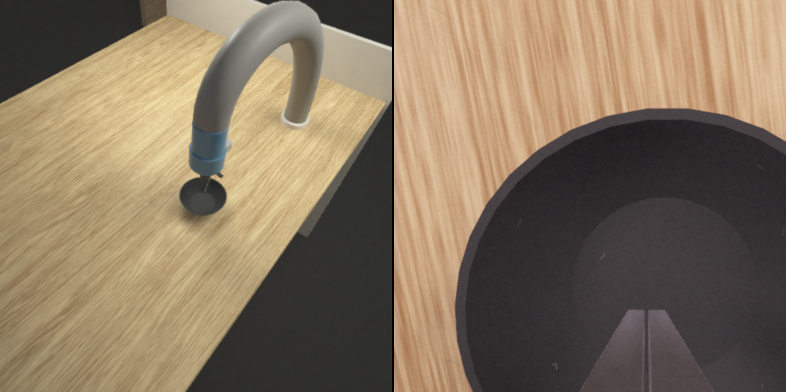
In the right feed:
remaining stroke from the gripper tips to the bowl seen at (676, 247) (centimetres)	3.7
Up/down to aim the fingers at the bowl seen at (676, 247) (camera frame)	up
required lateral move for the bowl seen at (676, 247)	right
